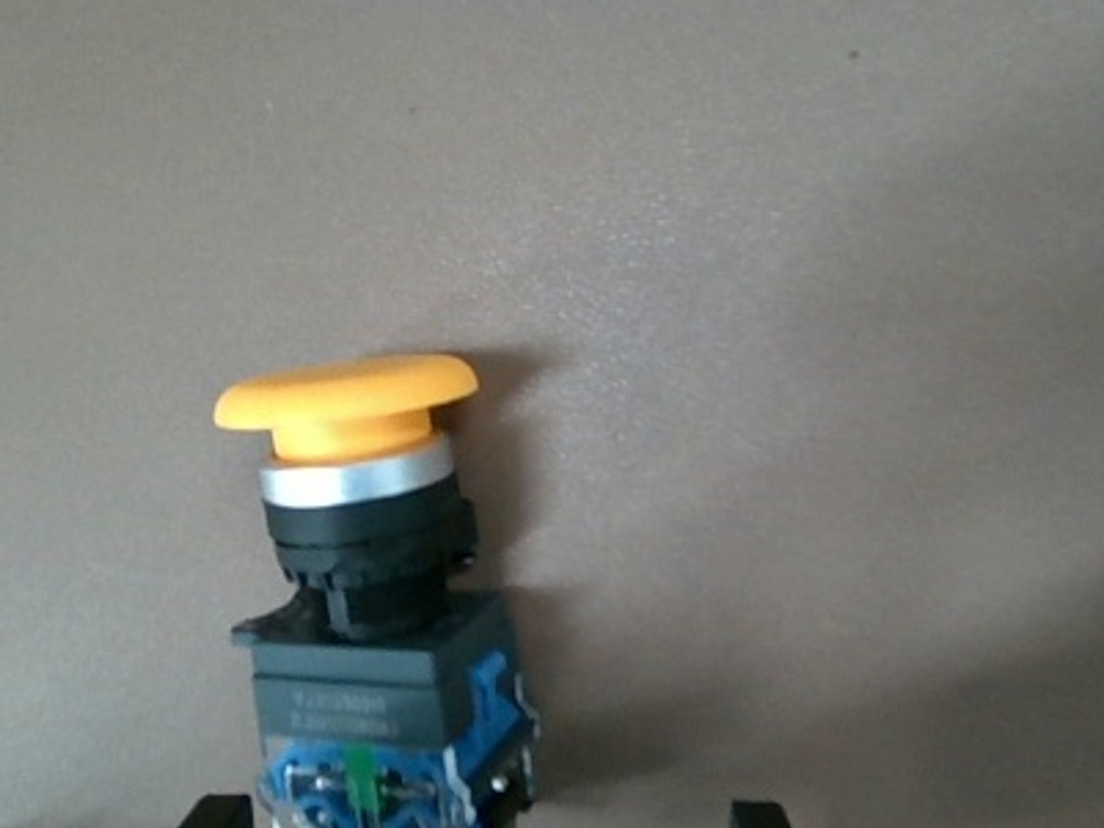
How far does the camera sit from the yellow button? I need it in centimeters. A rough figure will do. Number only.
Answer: 15
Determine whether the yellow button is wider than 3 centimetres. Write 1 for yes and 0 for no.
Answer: 0
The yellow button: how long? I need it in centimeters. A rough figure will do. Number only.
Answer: 3
